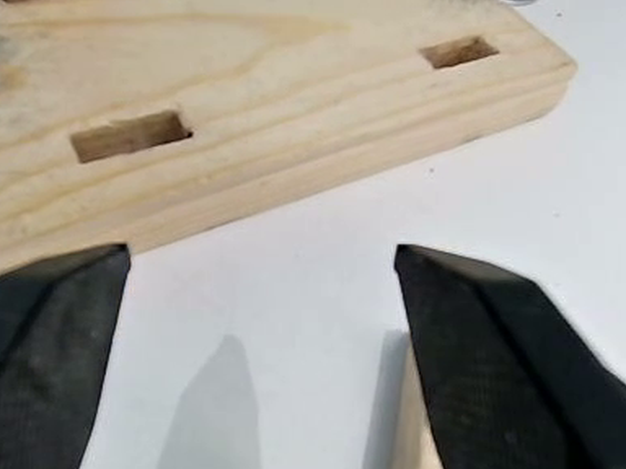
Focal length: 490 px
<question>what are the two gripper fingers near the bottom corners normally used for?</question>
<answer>they're used for grasping and holding objects.</answer>
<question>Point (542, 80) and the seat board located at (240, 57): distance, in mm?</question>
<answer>About 124 millimetres</answer>
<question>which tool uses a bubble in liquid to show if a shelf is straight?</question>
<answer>a spirit level</answer>
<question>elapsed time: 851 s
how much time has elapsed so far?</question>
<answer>851 seconds have elapsed.</answer>
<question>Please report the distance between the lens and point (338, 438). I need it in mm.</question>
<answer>About 134 millimetres</answer>
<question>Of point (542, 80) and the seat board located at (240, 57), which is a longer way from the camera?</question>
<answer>Point (542, 80)</answer>
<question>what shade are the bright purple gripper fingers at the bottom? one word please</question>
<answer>black</answer>
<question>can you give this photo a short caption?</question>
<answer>slotted wooden board on a white surface</answer>
